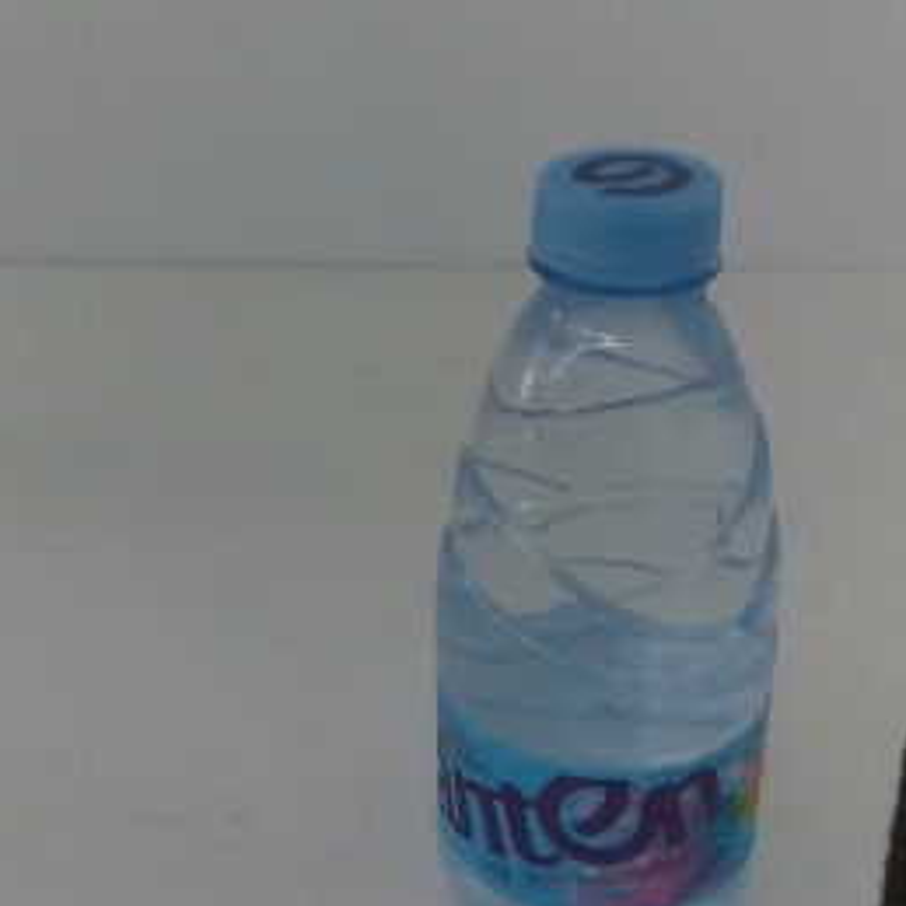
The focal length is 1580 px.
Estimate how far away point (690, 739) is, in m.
0.280
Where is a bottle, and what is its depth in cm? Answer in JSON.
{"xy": [610, 536], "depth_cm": 26.4}
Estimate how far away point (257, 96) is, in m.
0.623
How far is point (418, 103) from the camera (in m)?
0.617
